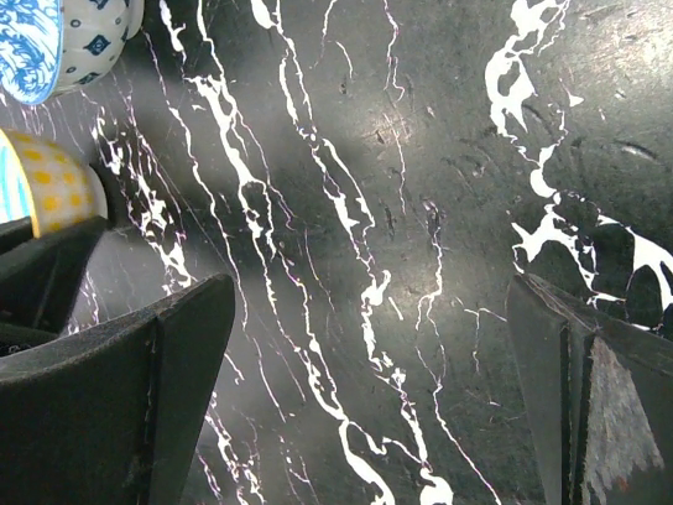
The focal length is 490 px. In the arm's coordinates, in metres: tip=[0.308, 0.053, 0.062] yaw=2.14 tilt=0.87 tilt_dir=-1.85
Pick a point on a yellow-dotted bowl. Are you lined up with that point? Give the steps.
Yellow-dotted bowl: pixel (47, 186)
Spot straight below the gripper: (451, 243)
Offset right in the image ≈ -0.257 m
Offset up in the image ≈ -0.002 m
Image right, in the arm's axes = (cos(yaw), sin(yaw)) = (cos(2.14), sin(2.14)) = (-0.539, 0.842)
Image up, in the arm's axes = (-sin(yaw), cos(yaw)) = (-0.842, -0.539)
Move = offset right × image right + offset up × image up = -0.257 × (-0.539, 0.842) + (-0.002) × (-0.842, -0.539) = (0.140, -0.215) m
New position = tip + move = (0.308, 0.053) + (0.140, -0.215) = (0.448, -0.162) m
Distance to move = √(0.140² + (-0.215)²) = 0.257 m
Lined up (within 0.02 m)? 0.257 ≥ 0.02, so no
